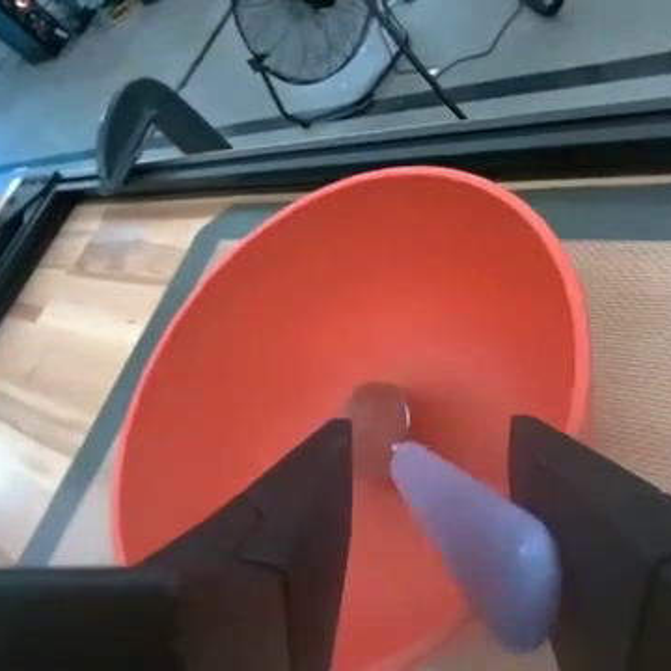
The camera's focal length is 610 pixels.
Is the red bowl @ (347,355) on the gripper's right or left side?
left
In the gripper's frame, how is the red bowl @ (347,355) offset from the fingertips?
left by 0.9 inches; down by 1.2 inches; forward by 4.7 inches
